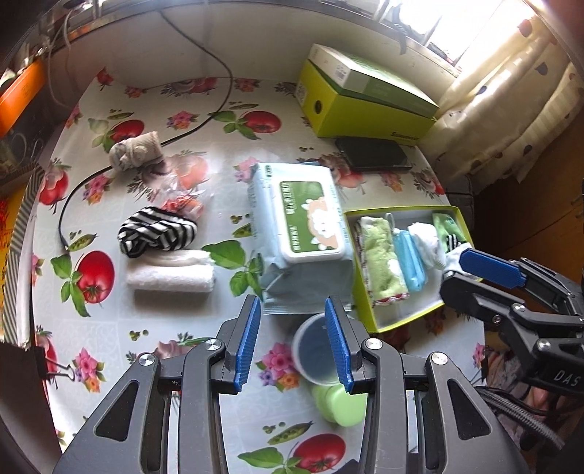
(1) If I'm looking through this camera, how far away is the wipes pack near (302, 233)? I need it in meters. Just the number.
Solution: 0.208
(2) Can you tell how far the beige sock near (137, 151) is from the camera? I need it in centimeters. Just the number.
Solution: 23.1
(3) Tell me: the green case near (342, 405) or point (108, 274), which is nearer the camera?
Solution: green case near (342, 405)
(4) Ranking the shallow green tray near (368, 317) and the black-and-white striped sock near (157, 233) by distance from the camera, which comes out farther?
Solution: shallow green tray
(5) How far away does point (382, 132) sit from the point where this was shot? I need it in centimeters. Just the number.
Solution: 38.1
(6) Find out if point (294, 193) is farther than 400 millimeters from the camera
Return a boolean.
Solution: false
